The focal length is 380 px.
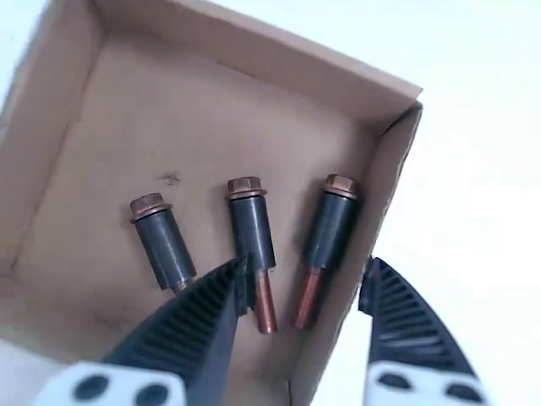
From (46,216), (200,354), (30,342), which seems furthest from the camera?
(46,216)

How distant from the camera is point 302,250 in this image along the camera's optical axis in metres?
0.194

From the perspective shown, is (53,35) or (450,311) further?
(450,311)

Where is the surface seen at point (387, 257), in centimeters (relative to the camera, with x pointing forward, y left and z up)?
(19.8, -5.5, -2.8)

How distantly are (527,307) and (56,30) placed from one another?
25.9 cm

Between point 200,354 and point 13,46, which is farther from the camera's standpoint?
point 13,46

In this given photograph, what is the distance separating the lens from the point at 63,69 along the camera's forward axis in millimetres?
171

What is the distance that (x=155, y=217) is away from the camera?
0.175 metres

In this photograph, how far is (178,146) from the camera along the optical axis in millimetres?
193

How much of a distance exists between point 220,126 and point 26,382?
0.524ft

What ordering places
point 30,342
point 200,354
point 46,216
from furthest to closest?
point 46,216, point 30,342, point 200,354

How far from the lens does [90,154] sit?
0.624 ft

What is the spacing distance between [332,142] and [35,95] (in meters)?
0.135

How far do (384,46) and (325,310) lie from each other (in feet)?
0.455

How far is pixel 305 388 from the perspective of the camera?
0.548ft

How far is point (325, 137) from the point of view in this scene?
196 millimetres

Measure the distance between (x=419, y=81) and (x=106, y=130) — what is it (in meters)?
0.163

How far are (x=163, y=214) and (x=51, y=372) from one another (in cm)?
9.9

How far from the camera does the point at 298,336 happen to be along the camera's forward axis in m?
0.193

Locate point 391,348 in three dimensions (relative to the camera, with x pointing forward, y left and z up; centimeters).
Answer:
(8.6, -2.5, -3.3)

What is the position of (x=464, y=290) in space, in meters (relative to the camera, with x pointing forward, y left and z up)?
(0.199, -0.096, -0.045)

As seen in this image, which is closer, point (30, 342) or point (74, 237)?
point (30, 342)

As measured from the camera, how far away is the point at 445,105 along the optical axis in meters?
0.202
